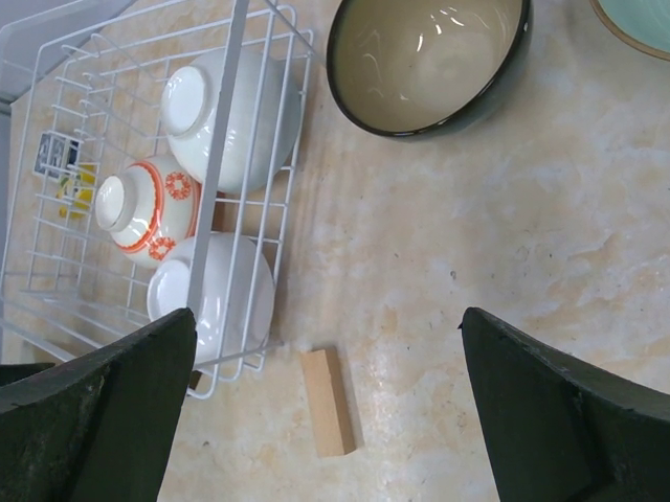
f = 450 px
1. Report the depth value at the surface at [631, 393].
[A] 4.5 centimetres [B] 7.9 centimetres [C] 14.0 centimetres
B
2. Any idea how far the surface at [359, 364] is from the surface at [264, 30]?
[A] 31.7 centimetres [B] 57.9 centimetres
A
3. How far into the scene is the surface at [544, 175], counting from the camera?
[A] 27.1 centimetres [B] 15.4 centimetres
A
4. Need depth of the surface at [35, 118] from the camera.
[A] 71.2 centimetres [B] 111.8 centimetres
A
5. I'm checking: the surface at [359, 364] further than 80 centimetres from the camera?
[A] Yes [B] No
B
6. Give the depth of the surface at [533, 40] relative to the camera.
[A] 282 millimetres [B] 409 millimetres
A
